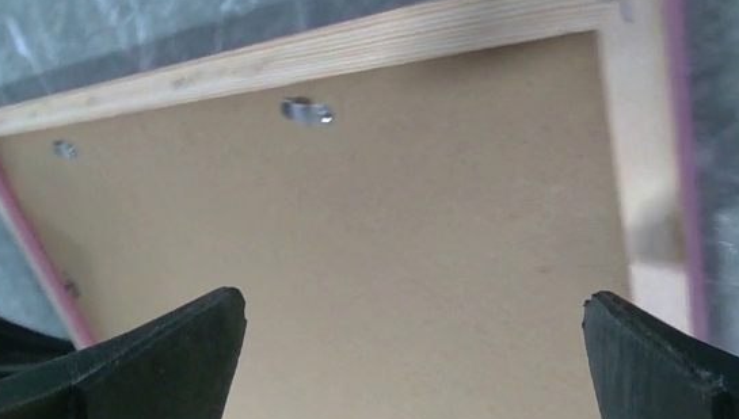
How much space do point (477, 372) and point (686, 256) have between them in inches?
4.15

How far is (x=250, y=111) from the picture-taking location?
25.3cm

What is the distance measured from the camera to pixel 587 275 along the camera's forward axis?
186 mm

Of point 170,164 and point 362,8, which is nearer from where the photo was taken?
point 362,8

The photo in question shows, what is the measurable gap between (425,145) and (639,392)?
12.0 centimetres

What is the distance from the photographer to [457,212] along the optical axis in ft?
0.685

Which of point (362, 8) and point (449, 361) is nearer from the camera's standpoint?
point (362, 8)

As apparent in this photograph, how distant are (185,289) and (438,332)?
0.181 metres

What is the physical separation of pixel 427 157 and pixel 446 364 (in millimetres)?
95

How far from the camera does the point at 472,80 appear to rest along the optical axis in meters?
0.181

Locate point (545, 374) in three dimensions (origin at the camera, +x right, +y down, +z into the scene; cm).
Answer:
(6.7, 6.3, 21.6)

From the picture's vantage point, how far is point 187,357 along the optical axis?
120 mm

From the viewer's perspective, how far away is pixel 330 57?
0.682 feet

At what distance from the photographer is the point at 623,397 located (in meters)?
0.112

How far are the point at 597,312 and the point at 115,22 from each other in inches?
9.89

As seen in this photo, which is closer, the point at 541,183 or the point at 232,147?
the point at 541,183

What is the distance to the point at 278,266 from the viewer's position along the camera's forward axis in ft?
0.956

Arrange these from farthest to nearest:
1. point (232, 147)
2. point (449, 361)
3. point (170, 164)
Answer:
1. point (170, 164)
2. point (232, 147)
3. point (449, 361)

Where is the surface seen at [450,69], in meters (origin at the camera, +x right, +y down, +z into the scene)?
(0.026, -0.044, 0.185)

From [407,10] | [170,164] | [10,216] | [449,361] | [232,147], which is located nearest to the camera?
[407,10]

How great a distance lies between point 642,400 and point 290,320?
0.225 metres

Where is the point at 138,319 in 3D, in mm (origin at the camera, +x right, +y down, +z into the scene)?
(-157, 76, 421)

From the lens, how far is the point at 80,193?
38.4 cm
